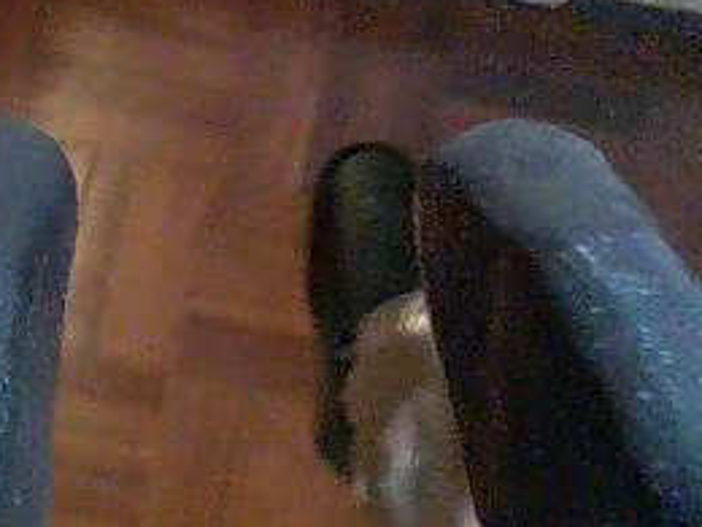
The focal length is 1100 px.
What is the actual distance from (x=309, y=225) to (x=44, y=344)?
1.932 ft

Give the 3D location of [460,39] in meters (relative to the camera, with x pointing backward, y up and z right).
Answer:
(-0.665, 0.134, 0.065)

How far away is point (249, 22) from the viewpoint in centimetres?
64.8

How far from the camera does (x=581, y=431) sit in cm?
7.2

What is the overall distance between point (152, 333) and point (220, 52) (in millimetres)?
175

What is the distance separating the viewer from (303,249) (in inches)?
26.52

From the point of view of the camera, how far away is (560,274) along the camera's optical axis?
0.08 metres

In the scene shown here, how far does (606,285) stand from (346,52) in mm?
597

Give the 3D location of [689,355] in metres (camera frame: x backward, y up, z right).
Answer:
(-0.070, -0.005, 0.020)

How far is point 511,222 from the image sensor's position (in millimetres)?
86

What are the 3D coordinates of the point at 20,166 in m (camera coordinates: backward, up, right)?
(-0.087, 0.008, -0.027)

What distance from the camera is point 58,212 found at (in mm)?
88

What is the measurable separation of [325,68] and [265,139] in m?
0.06

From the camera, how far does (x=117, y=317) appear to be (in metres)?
0.67

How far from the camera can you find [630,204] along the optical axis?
87mm

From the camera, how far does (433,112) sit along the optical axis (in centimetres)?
67.0
